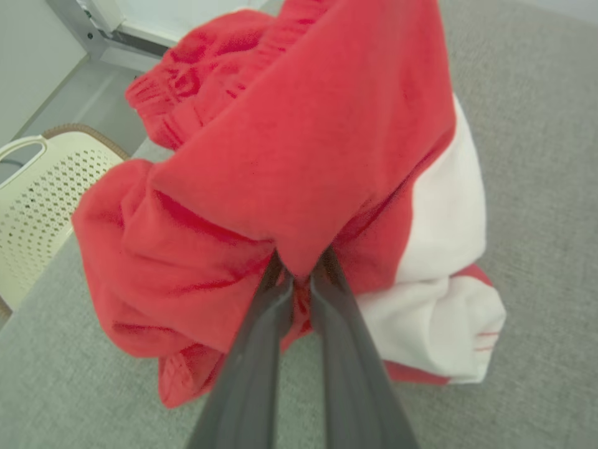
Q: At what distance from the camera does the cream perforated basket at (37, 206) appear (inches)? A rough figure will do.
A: 19 in
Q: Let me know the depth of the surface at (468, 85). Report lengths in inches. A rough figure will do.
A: 7 in
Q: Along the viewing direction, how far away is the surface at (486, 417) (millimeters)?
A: 99 mm
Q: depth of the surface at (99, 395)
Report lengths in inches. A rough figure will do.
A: 5 in
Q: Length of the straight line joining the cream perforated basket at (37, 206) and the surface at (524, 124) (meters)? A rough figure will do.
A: 0.64 m
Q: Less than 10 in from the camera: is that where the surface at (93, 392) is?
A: yes
